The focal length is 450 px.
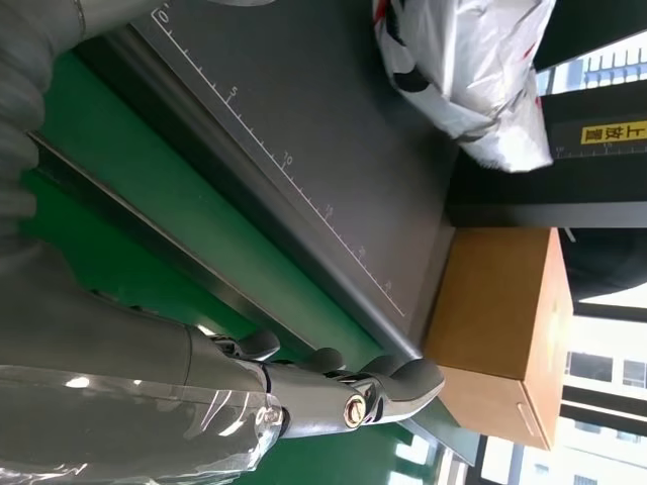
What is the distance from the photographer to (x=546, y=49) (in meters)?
0.608

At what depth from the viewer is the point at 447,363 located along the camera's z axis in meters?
0.483

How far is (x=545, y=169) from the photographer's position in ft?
1.487

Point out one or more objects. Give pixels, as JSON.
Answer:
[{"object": "plate", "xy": [304, 163]}, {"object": "bag", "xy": [477, 71]}]

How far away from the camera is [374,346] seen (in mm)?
449

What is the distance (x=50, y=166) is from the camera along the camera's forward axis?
0.227m
